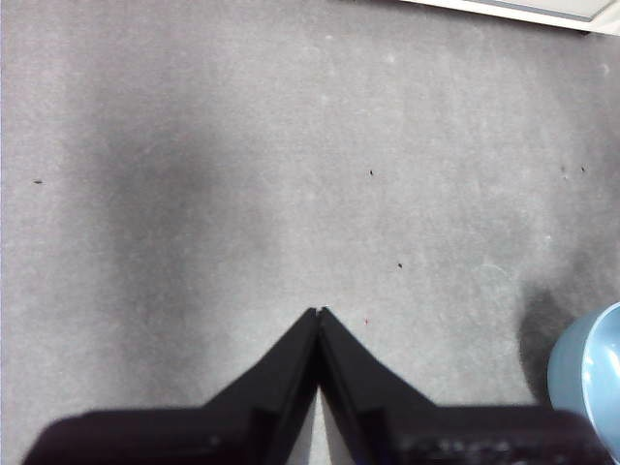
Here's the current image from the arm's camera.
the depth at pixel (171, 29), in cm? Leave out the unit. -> 31.0
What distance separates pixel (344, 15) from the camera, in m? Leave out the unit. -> 0.362
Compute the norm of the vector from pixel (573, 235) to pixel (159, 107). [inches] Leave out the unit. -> 13.7
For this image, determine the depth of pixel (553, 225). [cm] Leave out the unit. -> 37.8
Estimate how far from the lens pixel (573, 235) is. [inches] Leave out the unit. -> 15.0
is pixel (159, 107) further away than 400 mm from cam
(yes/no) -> No
